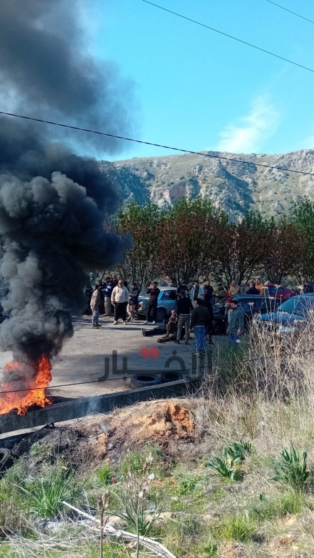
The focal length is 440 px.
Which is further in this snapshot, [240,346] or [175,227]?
[175,227]

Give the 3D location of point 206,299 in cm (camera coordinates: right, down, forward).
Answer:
(145, 60, 1276)

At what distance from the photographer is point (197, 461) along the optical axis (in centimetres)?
564

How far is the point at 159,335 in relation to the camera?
51.0 ft

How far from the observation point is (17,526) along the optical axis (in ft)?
13.1

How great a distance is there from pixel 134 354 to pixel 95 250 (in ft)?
11.8

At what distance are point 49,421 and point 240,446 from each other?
354 centimetres

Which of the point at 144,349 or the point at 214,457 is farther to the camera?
the point at 144,349

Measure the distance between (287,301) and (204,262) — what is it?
44.0 ft

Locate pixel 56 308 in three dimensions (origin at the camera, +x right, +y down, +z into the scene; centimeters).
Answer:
(-202, 60, 877)

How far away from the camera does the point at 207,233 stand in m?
23.9

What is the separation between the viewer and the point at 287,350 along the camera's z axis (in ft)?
21.6

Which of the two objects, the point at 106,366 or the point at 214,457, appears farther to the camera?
the point at 106,366

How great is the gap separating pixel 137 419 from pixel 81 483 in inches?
61.2

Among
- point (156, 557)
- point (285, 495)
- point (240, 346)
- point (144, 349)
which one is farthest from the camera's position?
point (144, 349)

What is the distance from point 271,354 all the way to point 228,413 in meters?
1.20

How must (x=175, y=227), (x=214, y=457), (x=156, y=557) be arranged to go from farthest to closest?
(x=175, y=227)
(x=214, y=457)
(x=156, y=557)

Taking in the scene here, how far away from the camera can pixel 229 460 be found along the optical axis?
5129mm

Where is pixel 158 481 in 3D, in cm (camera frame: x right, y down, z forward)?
(2, 239, 518)

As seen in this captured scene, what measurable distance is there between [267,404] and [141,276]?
63.1 ft

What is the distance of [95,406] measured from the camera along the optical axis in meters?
7.47

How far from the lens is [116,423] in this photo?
6551 millimetres

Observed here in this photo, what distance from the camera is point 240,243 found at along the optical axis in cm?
2469
